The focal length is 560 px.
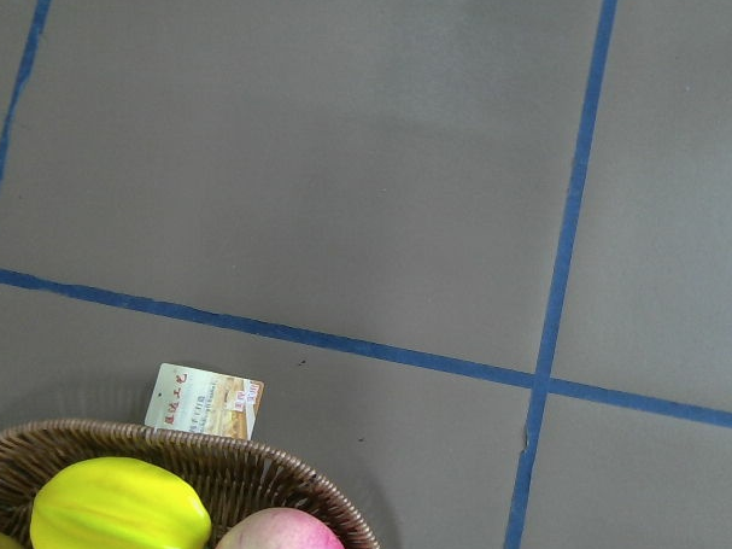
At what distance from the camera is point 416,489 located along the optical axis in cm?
37.1

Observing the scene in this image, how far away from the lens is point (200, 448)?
337 mm

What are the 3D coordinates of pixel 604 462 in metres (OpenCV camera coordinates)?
(0.158, 0.124, 0.367)

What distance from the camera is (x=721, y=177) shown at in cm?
37.8

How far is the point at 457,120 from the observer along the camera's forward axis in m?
0.39

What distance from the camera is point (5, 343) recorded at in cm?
38.9

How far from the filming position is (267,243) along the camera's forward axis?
1.272 feet

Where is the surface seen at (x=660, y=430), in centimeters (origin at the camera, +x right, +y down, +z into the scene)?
(19.4, 10.3, 36.8)

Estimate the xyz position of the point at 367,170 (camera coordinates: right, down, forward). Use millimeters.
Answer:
(1, -72, 389)

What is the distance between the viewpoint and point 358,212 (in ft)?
1.27

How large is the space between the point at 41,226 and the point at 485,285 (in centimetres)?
31.4

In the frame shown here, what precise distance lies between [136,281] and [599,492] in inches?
13.52

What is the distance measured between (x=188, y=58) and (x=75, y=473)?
28.5 centimetres

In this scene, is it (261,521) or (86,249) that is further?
(86,249)

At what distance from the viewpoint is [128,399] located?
38.2 centimetres

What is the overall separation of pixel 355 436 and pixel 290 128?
21.7 cm

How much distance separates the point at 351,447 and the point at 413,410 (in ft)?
0.16

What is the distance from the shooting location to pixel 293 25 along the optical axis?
1.310ft

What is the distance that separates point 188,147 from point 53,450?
0.22 meters

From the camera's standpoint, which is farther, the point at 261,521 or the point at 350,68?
the point at 350,68
